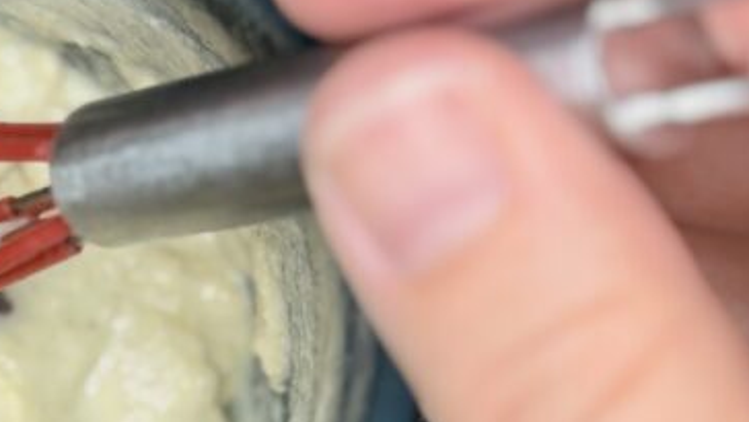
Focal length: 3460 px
Would you say the whisk handle near (245,136) sits under 9.1 inches away from the camera?
=> No
the depth at the spot at (241,367)? No need to be exact.
=> 14 inches
how far is it the spot at (515,287) to the whisk handle near (245,136)
No need to be exact.
=> 1 inch
how far away is the spot at (120,385) from the camera in this shot
No need to be exact.
=> 14 inches
What is the distance between the camera and the spot at (515,287)? No need to be exact.
=> 11 inches
the depth at the spot at (451,355)? No need to be exact.
=> 11 inches
What is the direct line distance between the spot at (241,367) and the spot at (451,355)? No need to be exact.
=> 2 inches
